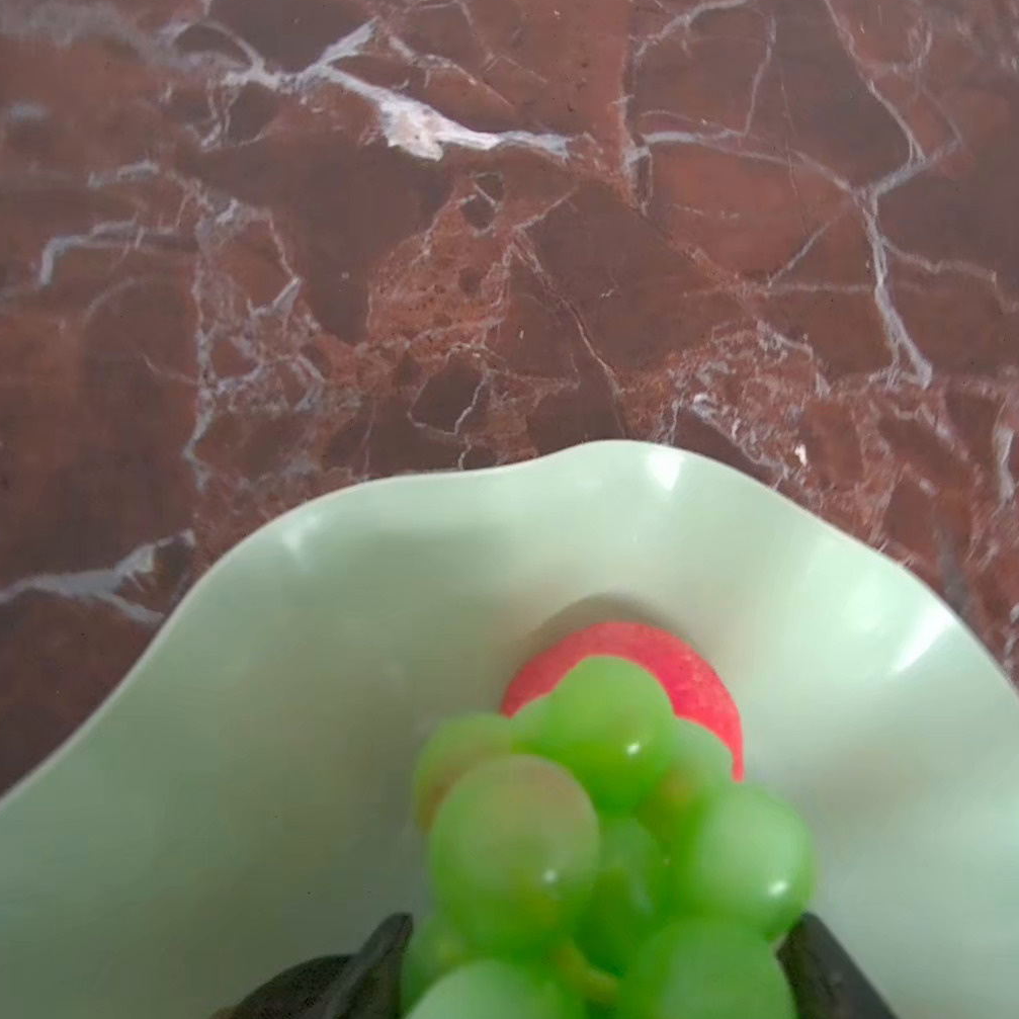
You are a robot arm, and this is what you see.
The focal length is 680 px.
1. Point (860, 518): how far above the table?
0.0cm
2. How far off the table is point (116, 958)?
4.7cm
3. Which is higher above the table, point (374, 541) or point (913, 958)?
Point (374, 541)
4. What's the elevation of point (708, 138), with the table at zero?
0.0cm
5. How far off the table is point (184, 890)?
4.3cm
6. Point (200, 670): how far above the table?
6.2cm
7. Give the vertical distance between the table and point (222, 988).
2.8cm
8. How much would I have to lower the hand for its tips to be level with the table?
8.8cm
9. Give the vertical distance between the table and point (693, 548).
5.3cm
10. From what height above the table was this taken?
18.8cm
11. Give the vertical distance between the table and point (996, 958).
4.2cm
